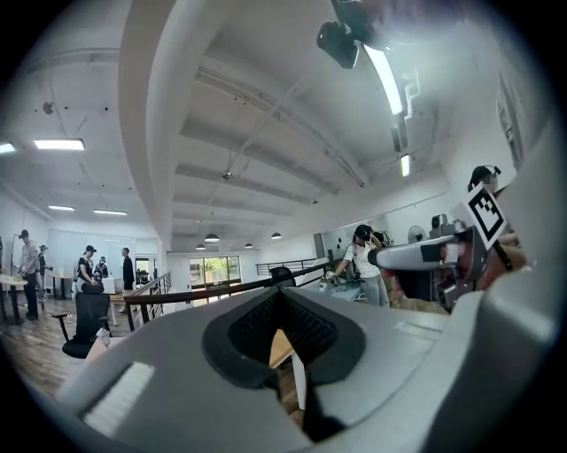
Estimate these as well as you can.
### Camera-to-spot at pixel x=286, y=172 range?
11.7ft

### quick check: the spot at pixel x=221, y=138 or the spot at pixel x=314, y=166 closer to cam?
the spot at pixel x=221, y=138

### Depth difference? the spot at pixel x=284, y=154 vs. the spot at pixel x=378, y=294.
5.7ft

